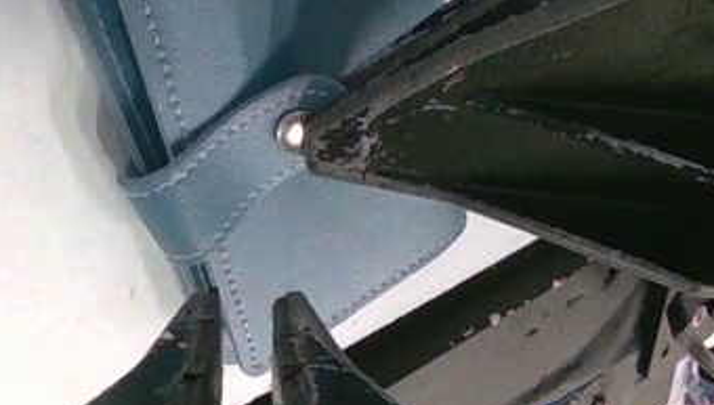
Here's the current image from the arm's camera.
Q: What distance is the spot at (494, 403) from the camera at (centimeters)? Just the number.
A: 32.0
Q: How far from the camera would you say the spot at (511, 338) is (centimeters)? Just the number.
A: 31.0
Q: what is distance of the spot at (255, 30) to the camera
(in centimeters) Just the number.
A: 16.7
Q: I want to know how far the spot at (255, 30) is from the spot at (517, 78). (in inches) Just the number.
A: 1.9
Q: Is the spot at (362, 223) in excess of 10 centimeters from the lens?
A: yes
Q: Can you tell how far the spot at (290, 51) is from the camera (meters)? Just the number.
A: 0.174
